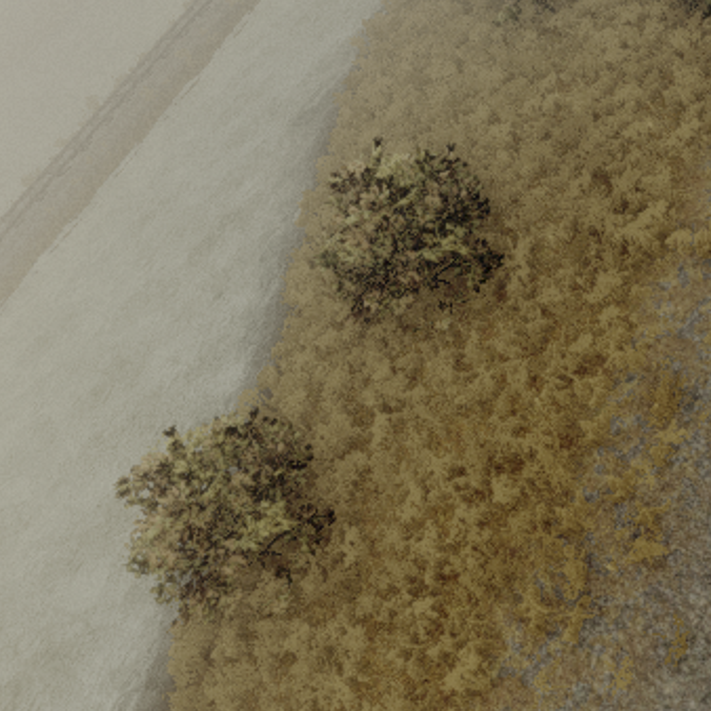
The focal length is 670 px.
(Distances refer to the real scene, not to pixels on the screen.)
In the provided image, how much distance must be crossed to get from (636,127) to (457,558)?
7.97 m

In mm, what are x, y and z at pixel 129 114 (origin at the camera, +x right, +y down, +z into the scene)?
(-9879, -10702, 29407)

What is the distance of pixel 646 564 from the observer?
848 centimetres

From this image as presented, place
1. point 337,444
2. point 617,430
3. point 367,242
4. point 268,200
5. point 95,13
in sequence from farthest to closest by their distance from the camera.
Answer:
point 95,13 → point 268,200 → point 337,444 → point 367,242 → point 617,430

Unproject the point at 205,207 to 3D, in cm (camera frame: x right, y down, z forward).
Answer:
(-478, -487, 2175)

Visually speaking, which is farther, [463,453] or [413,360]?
[413,360]

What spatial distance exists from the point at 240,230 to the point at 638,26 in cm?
1186

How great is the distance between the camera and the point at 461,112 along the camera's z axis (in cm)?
1565

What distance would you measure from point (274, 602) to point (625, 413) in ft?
20.7

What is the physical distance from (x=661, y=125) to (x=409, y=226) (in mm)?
5082

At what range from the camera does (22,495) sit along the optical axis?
19413 millimetres

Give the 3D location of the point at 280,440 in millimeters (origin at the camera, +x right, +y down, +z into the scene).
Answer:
(-1212, 1347, 12011)

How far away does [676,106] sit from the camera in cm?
1153

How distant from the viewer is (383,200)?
1063cm

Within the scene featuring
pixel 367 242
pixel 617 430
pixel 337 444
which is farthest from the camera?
pixel 337 444

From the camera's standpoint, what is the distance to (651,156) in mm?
11041

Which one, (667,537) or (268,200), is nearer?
(667,537)

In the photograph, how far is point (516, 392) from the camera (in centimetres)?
1087

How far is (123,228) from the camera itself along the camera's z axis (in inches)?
979

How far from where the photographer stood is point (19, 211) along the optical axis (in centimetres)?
2927

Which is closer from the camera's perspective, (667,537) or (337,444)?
(667,537)

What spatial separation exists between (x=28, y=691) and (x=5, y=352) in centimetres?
1337
